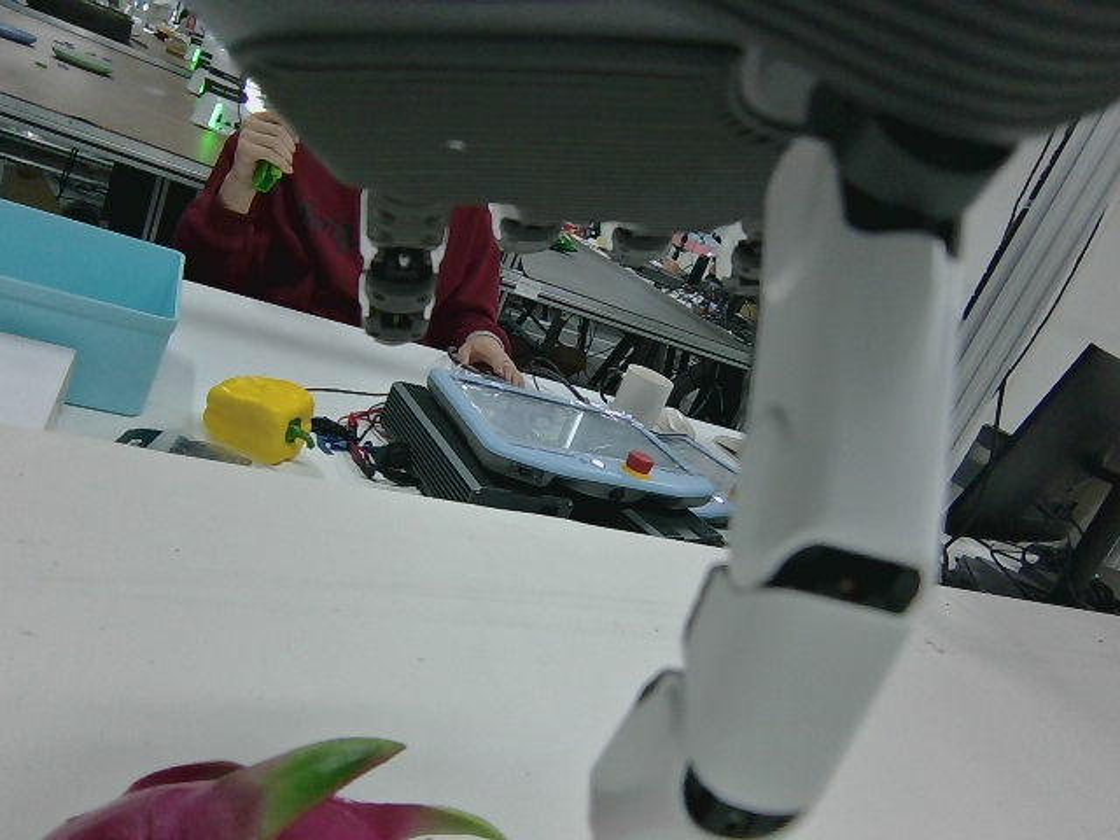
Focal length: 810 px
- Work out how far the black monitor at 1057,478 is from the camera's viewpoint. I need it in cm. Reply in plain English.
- The camera sees the black monitor at 1057,478 at a depth of 120.1 centimeters.
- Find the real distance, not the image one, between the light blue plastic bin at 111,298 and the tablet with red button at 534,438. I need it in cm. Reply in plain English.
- The distance of the light blue plastic bin at 111,298 from the tablet with red button at 534,438 is about 47.5 centimeters.
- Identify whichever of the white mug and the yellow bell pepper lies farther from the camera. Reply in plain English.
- Of the white mug and the yellow bell pepper, the more distant from the viewpoint is the white mug.
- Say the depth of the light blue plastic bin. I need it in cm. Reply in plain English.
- From the lens, the light blue plastic bin is about 85.8 centimeters away.
